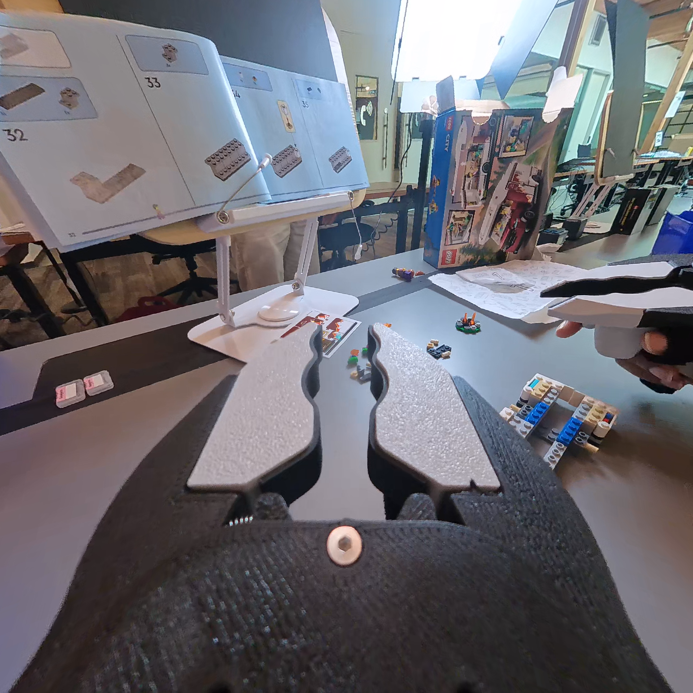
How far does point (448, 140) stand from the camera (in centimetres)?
50.3

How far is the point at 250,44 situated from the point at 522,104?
6.574 m

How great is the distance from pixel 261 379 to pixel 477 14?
784 mm

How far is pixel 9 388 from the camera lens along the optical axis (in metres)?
0.316

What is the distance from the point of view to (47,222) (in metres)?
0.197

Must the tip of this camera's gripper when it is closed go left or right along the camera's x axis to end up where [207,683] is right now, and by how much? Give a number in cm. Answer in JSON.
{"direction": "left", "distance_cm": 1.7}

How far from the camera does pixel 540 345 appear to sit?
35.8cm

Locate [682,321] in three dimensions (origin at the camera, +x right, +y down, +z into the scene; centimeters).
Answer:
(22.5, -1.7, 19.5)

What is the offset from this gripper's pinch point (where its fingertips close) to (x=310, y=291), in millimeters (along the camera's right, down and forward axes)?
(-63, -88, 372)

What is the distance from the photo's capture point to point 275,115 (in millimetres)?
310

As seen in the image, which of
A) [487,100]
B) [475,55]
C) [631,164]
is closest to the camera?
[475,55]

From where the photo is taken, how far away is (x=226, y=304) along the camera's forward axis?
382mm

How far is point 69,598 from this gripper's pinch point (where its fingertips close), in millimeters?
118

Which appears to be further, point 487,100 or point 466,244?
point 487,100

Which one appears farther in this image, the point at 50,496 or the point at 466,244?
the point at 466,244

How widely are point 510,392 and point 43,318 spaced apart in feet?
6.700

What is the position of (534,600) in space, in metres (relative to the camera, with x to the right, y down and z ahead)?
(0.028, 0.038, 0.044)

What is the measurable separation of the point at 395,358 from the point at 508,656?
74 mm

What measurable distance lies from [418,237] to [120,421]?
0.811 meters

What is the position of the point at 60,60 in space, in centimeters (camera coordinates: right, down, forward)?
(-18.7, -18.6, 19.0)

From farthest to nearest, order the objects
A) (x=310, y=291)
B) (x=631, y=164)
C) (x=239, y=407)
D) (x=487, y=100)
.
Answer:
(x=631, y=164) → (x=487, y=100) → (x=310, y=291) → (x=239, y=407)

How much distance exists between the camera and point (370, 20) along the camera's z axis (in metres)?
4.008

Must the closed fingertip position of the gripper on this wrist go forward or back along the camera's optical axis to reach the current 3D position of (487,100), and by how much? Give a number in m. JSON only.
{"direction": "forward", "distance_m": 0.498}

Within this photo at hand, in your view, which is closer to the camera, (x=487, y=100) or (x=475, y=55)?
(x=475, y=55)

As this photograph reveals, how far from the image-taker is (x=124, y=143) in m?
0.215

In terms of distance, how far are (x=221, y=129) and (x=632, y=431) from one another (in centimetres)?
44.0

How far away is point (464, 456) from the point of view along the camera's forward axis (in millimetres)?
69
